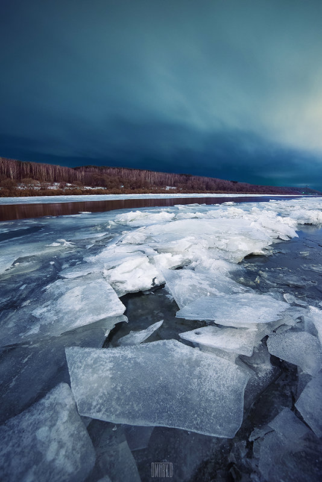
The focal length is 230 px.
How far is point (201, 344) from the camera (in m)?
1.383
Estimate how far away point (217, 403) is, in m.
1.035
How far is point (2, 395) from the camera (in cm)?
111.7
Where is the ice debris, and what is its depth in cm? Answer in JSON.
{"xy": [158, 387], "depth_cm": 111.0}
